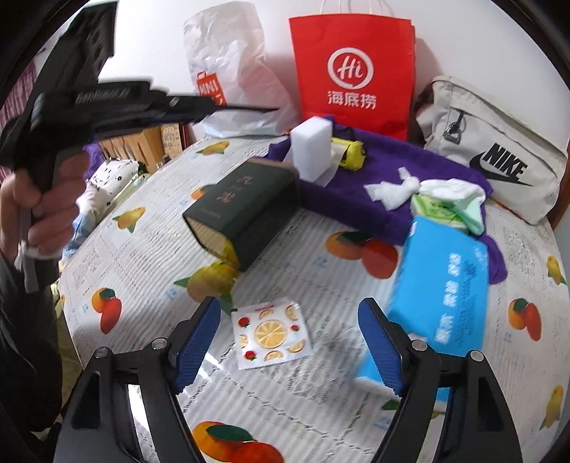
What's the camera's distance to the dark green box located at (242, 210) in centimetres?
20.2 cm
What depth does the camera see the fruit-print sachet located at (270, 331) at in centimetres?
18.6 cm
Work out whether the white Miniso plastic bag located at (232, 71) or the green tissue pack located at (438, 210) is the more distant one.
The white Miniso plastic bag
